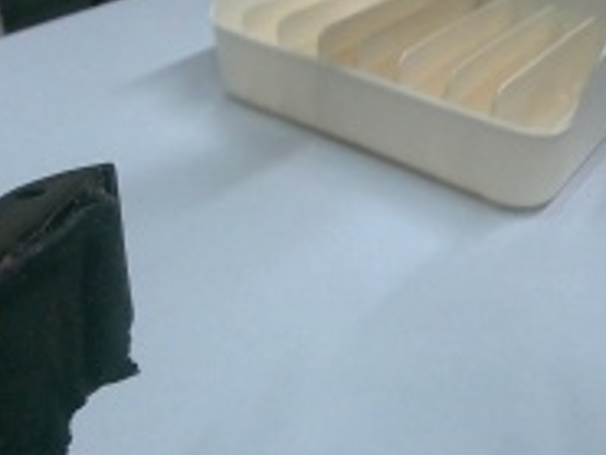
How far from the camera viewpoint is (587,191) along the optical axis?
14.08 inches

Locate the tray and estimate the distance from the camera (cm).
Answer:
(424,116), 33.7 cm

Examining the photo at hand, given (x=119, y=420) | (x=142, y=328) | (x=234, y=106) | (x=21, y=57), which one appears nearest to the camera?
(x=119, y=420)

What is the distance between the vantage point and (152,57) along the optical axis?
48.5 cm

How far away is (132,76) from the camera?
0.461 meters

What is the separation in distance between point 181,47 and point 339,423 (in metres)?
0.328

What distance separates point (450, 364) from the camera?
0.881 ft

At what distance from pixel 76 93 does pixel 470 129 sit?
0.245 meters

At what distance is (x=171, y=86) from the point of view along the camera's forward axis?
450 mm

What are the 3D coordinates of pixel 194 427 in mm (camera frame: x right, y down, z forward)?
(-35, 67, 251)

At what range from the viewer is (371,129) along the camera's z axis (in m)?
0.368

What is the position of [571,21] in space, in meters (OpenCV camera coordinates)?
(0.157, -0.121, 0.394)

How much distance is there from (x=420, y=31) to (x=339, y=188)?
10.0cm

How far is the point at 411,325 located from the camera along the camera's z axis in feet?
0.936

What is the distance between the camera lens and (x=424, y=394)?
258 millimetres

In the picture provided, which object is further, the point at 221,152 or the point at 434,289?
the point at 221,152

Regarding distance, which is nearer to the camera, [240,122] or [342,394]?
[342,394]

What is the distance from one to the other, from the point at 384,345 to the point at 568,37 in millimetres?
201
